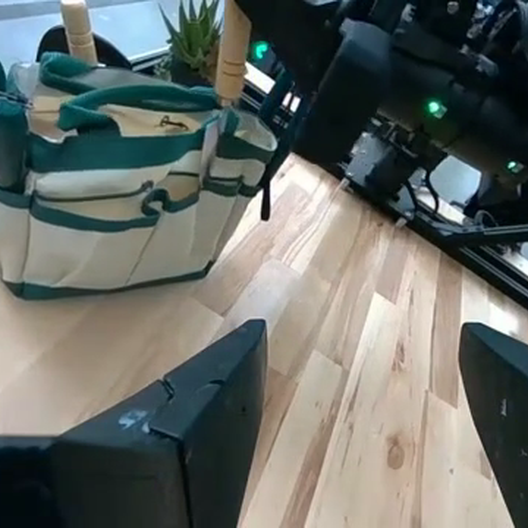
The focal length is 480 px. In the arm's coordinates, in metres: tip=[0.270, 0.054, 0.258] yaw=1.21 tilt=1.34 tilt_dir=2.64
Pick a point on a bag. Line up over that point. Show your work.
Bag: at (121, 198)
Going straight down, the gripper lands: below the picture
Gap right in the picture ≈ -0.089 m
Gap up in the picture ≈ 0.192 m
Picture right, in the arm's axes = (cos(yaw), sin(yaw)) = (cos(1.21), sin(1.21)) = (0.353, 0.936)
Picture up, in the arm's axes = (-sin(yaw), cos(yaw)) = (-0.936, 0.353)
Move = gap right × picture right + gap up × picture up = -0.089 × (0.353, 0.936) + 0.192 × (-0.936, 0.353) = (-0.211, -0.016) m
New position = tip + move = (0.270, 0.054) + (-0.211, -0.016) = (0.059, 0.038) m
Length of the move = √((-0.211)² + (-0.016)²) = 0.212 m
Lined up to begin with (within 0.02 m)? 0.212 ≥ 0.02, so no
